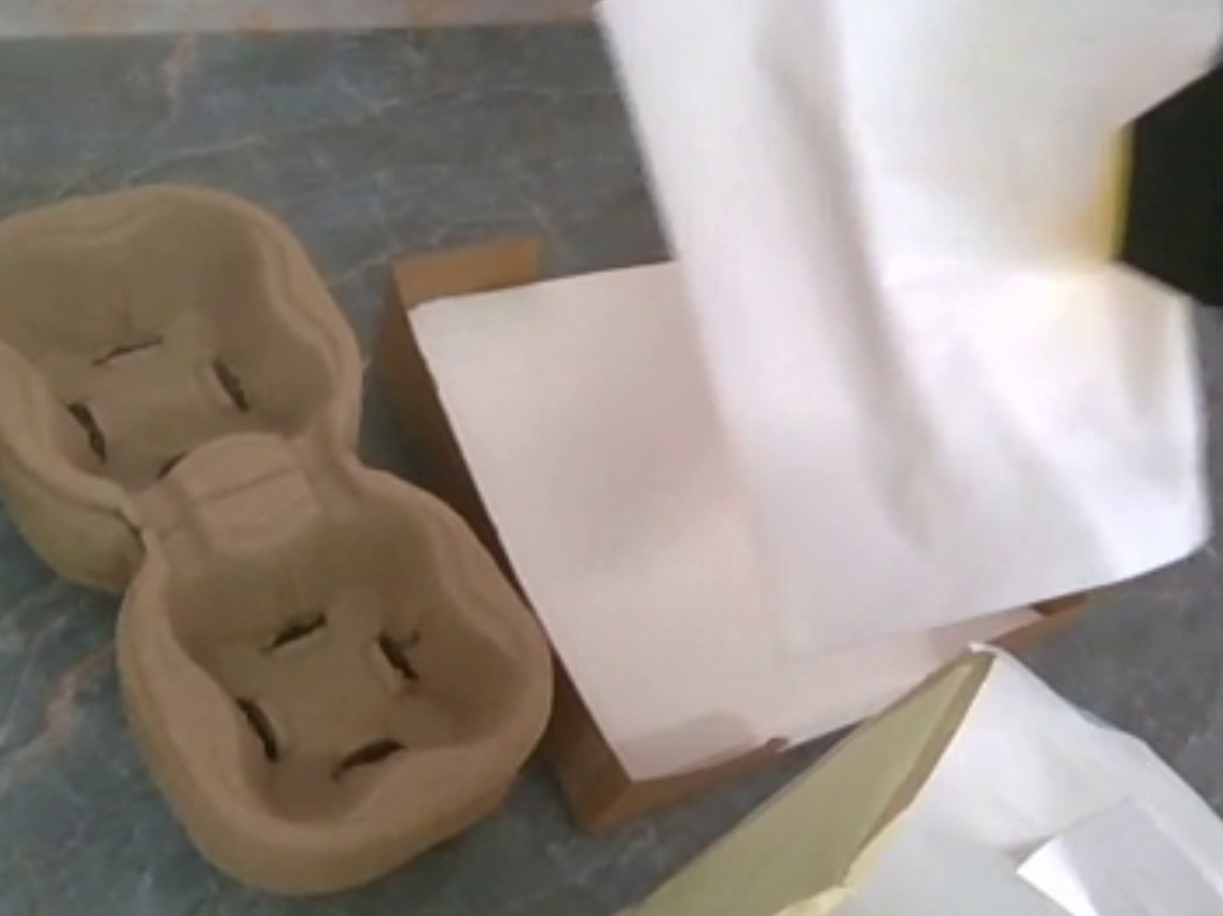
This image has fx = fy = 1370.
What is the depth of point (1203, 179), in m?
0.320
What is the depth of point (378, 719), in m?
0.416
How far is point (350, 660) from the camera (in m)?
0.420
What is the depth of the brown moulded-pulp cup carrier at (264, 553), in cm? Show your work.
Real size: about 21.7 cm
Edge pixels: (70, 201), (424, 844)
Size in pixels = sqrt((424 - 70)^2 + (844 - 201)^2) = 734 px
Distance from the camera = focal length * real size / size in pixels = 1370 * 21.7 / 734 = 40.5 cm
